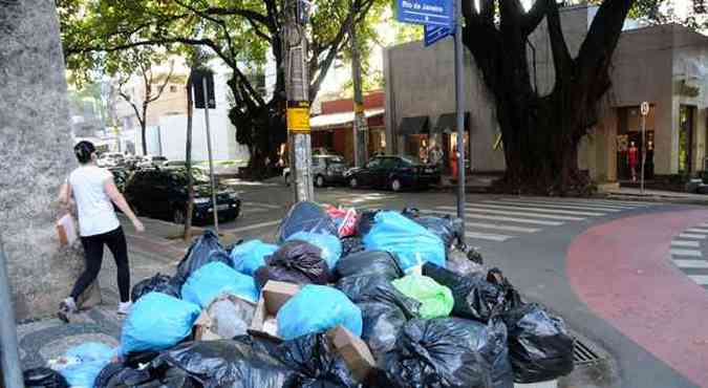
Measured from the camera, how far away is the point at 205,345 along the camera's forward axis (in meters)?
2.68

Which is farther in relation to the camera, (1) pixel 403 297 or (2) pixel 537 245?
(2) pixel 537 245

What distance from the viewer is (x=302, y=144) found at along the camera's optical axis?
616 centimetres

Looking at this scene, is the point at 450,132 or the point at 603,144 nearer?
the point at 603,144

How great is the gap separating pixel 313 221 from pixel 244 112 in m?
26.5

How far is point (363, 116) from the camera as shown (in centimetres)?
2033

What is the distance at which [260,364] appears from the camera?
2619mm

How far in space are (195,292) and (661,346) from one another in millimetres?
4025

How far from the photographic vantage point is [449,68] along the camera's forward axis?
79.5 ft

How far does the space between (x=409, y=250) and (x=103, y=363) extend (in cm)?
249

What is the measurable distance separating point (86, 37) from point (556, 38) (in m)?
17.7

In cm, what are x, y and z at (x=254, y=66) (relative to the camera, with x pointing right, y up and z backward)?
(-716, 915, -3644)

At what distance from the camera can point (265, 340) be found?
2990 millimetres

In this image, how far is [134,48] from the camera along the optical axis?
1052 inches

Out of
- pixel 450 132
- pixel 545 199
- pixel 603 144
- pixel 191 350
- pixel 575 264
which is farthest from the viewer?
pixel 450 132

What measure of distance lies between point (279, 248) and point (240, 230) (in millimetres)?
7685

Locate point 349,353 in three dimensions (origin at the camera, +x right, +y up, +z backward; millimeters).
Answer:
(-23, -861, -2730)

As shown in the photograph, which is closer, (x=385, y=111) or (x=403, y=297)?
(x=403, y=297)

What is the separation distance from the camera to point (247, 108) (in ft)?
98.1

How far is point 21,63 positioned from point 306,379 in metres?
3.99

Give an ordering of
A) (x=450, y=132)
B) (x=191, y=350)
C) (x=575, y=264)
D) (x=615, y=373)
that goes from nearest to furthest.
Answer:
(x=191, y=350) → (x=615, y=373) → (x=575, y=264) → (x=450, y=132)

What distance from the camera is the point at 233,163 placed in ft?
151

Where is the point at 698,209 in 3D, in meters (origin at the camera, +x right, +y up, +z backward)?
(8.46, -0.37, -12.48)
